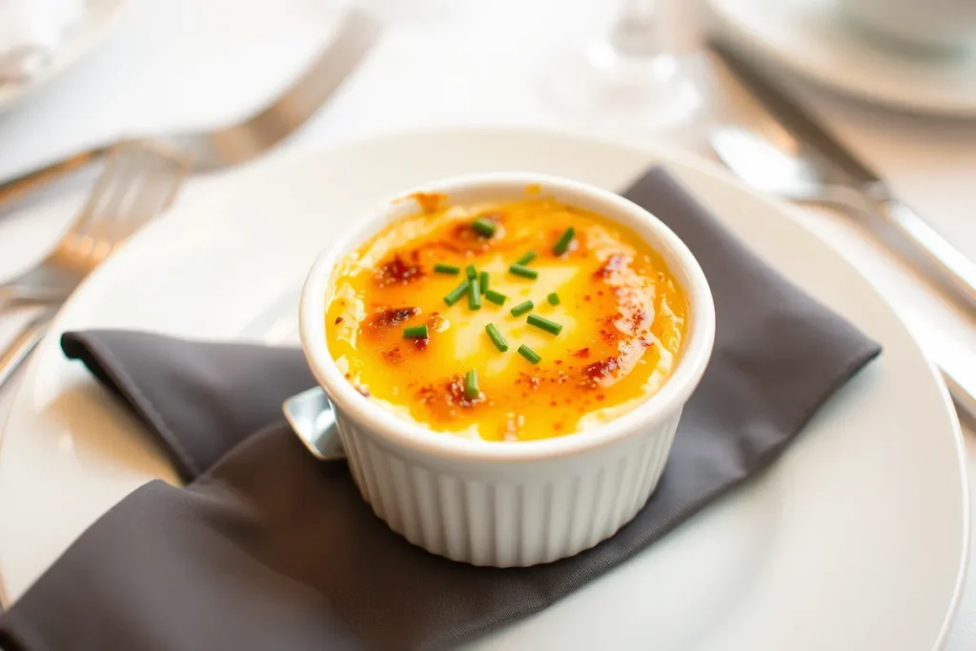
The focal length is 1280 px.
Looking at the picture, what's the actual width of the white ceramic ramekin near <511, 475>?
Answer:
It's about 87mm across.
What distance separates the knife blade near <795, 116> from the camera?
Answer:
It's about 395mm away.
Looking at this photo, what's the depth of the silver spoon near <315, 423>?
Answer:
Around 297mm.
